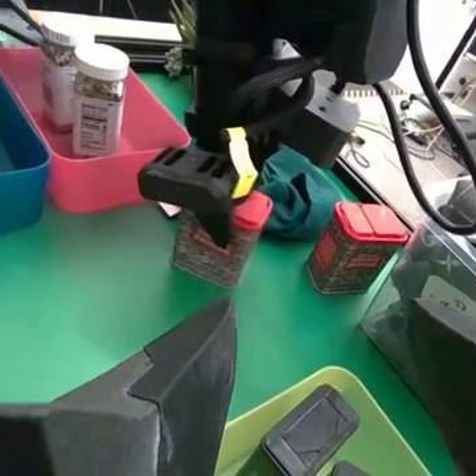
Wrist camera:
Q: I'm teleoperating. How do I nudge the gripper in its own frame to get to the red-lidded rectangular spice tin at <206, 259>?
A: Left: 3.2 inches, then down: 3.6 inches, then forward: 9.7 inches
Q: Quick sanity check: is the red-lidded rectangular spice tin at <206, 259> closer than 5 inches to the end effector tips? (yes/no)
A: No
